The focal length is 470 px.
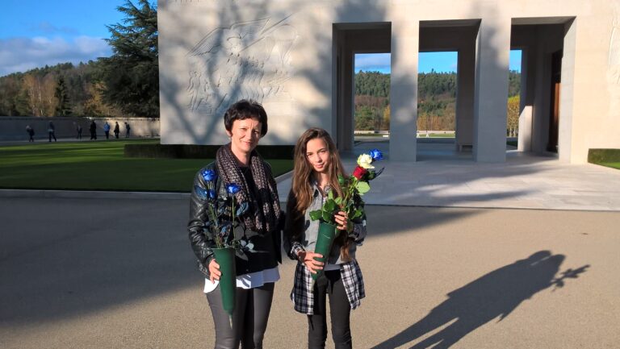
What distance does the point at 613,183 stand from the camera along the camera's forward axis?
1193cm

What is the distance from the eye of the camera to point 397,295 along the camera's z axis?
4.20 m

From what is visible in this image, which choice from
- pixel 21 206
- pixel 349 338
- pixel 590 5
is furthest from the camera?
pixel 590 5

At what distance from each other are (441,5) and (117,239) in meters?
16.0

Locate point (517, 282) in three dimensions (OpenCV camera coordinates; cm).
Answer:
(199, 104, 456)

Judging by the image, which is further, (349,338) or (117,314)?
(117,314)

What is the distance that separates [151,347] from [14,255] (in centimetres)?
337

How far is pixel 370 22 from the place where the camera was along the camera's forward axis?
1892cm

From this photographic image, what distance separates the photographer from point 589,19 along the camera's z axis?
57.8 feet

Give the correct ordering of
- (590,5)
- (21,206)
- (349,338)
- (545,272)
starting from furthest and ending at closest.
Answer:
(590,5) → (21,206) → (545,272) → (349,338)

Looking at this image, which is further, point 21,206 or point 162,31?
point 162,31

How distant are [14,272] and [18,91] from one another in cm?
8445

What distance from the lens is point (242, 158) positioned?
7.87ft

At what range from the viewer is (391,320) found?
145 inches

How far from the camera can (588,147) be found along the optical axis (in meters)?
17.9

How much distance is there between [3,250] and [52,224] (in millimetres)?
1508

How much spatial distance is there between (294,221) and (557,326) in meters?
2.33

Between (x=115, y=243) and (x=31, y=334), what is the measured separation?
2.69 m

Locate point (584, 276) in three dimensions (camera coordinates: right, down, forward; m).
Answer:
(2.75, 1.02, 4.75)

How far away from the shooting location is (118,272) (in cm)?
489

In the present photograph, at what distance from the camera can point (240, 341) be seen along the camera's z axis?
2.57m

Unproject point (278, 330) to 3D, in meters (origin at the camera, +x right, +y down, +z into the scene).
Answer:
(-0.23, 1.15, 3.49)
